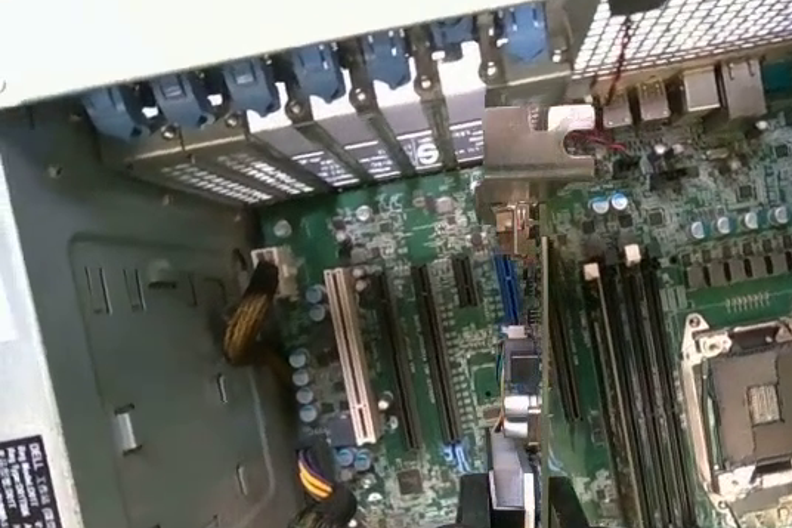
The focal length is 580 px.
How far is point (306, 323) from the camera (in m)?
0.291
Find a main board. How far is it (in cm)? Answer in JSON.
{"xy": [739, 219], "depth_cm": 28.4}
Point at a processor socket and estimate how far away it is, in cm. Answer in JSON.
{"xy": [767, 395], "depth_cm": 28.8}
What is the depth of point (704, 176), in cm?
28.4
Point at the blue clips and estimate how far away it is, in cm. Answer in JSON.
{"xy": [319, 71], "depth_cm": 16.5}
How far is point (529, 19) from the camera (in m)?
0.161
